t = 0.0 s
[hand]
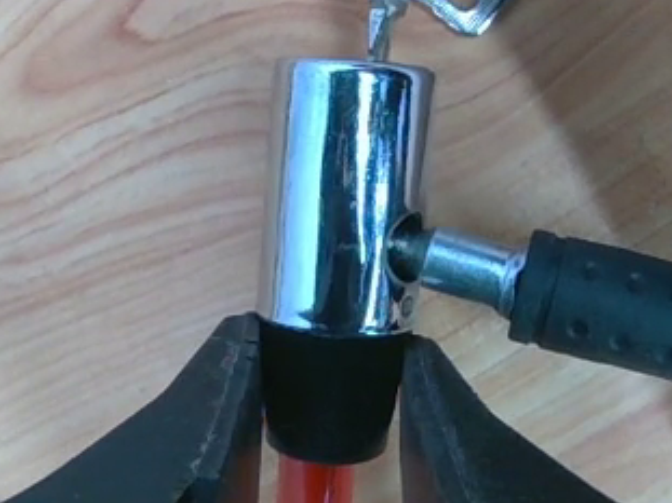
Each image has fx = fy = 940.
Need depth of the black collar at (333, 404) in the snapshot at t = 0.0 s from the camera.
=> 13.7 centimetres
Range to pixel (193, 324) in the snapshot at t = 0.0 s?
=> 16.8 centimetres
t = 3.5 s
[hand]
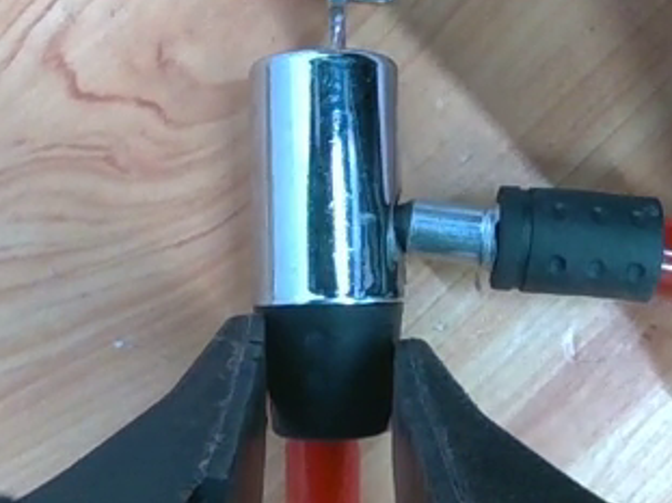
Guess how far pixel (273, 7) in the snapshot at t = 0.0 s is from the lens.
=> 16.0 centimetres
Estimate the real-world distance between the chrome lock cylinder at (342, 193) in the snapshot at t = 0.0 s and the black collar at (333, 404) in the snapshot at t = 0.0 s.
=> 3.1 centimetres
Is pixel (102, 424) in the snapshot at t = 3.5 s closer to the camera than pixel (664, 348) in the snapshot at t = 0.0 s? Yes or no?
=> no
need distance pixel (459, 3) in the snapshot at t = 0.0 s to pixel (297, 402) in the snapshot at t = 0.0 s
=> 7.1 centimetres
